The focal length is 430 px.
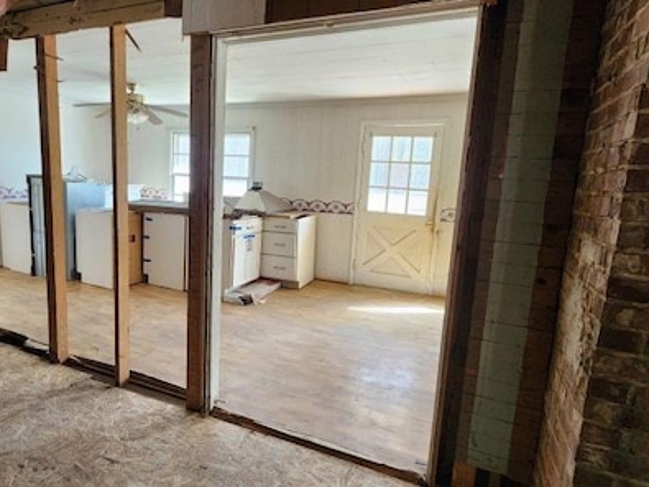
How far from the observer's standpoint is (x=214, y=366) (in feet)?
7.45

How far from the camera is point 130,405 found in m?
2.22

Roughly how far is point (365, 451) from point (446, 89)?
368cm

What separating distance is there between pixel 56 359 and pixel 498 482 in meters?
2.55

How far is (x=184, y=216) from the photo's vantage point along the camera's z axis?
4472 millimetres

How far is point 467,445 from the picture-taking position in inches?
72.5

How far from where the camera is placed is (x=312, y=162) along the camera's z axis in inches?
218

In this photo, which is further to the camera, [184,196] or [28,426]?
[184,196]

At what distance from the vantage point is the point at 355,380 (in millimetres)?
2909

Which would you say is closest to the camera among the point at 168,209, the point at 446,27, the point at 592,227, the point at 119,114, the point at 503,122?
the point at 592,227

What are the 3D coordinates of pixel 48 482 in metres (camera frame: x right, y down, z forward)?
(-1.13, 0.98, 1.61)

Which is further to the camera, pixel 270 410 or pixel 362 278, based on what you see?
pixel 362 278

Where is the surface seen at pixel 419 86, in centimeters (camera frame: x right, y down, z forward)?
(89, -153, 440)

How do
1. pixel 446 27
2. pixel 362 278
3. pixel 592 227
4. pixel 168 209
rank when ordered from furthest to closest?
pixel 362 278 > pixel 168 209 > pixel 446 27 > pixel 592 227

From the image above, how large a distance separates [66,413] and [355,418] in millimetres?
1556

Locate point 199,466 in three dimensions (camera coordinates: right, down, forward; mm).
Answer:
(-556, 983, 1834)

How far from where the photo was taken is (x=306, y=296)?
4840 mm

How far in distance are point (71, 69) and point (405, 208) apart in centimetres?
389

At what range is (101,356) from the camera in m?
2.83

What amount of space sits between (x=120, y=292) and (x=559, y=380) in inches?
82.5

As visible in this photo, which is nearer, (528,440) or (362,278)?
(528,440)

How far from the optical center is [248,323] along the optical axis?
12.4ft

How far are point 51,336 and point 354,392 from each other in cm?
199
